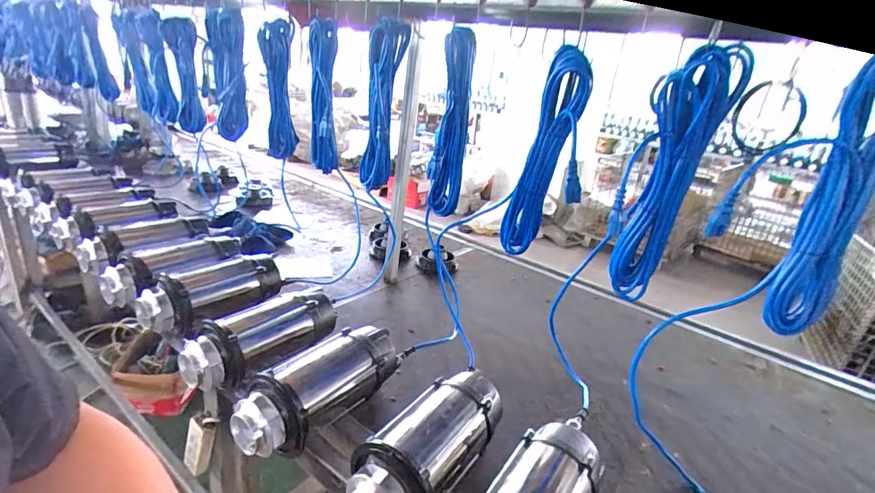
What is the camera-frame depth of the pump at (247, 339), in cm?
89.8
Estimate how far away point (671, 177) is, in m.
0.635
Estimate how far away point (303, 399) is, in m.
0.735
